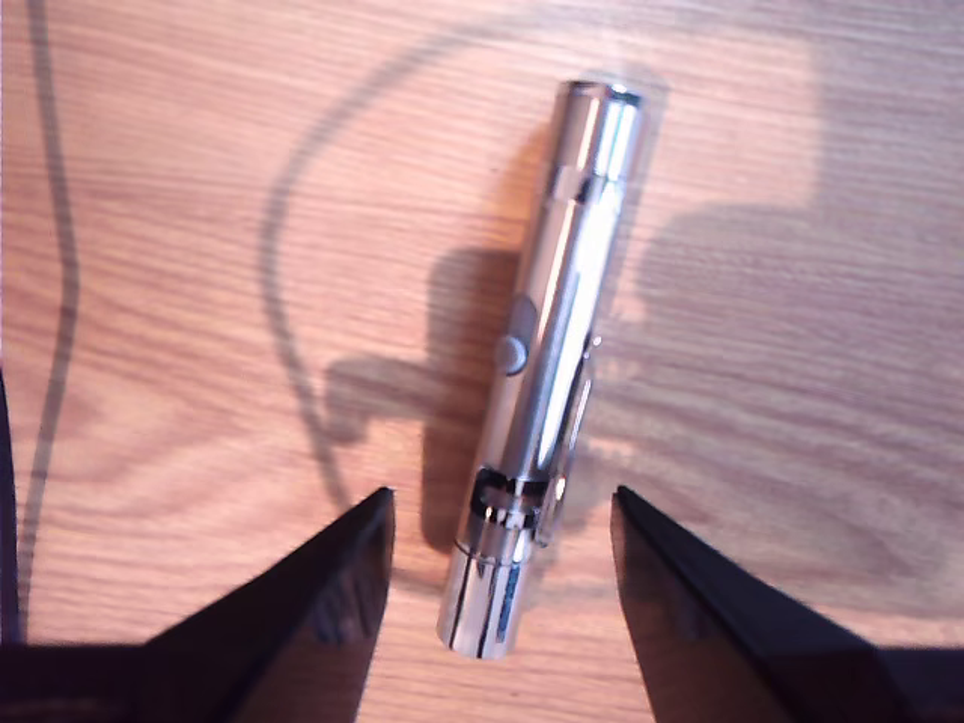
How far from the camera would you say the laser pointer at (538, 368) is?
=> 12.6 cm
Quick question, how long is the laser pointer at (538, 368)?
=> 11.3 cm
